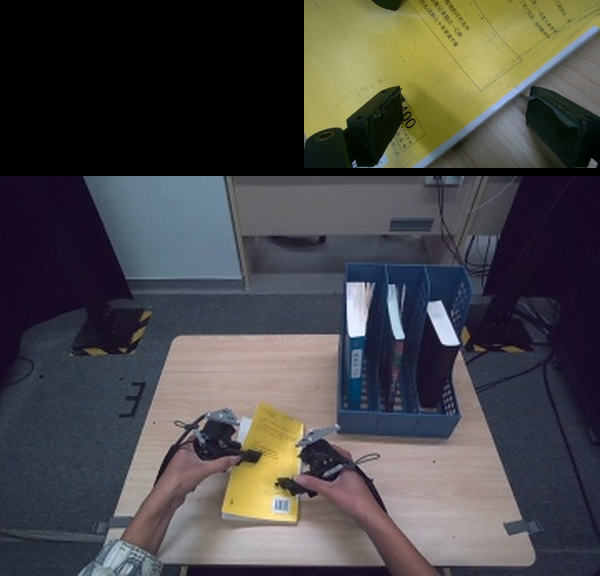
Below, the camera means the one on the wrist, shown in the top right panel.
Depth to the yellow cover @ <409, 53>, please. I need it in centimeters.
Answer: 10.2 cm.
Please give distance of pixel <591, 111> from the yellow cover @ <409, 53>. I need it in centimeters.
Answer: 12.0 cm.
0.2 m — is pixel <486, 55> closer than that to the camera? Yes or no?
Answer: Yes.
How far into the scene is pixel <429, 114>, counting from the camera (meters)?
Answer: 0.089 m.
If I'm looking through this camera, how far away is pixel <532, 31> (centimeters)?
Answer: 9.1 cm.
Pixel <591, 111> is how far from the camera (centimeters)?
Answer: 9.2 cm.
